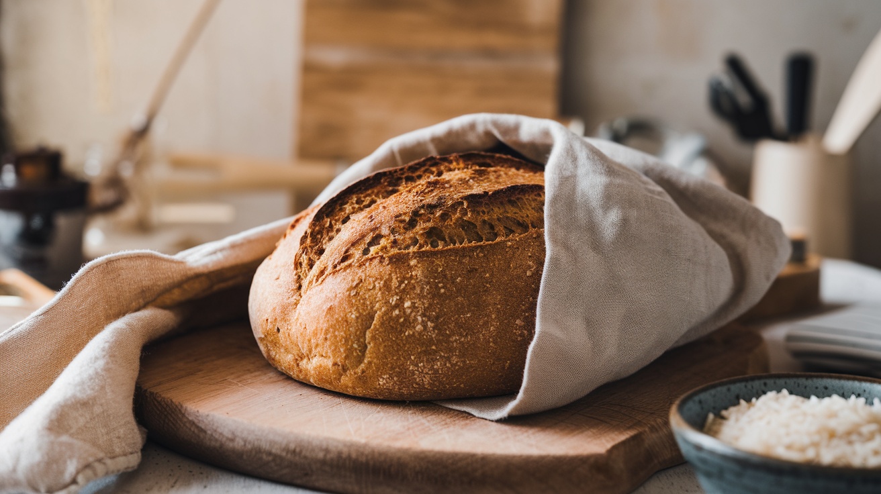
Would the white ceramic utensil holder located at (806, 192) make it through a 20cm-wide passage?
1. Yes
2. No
1

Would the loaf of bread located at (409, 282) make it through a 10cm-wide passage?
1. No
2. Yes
1

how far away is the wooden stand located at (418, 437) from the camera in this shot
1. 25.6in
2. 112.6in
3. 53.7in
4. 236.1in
1

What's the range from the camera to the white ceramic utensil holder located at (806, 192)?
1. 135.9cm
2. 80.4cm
1

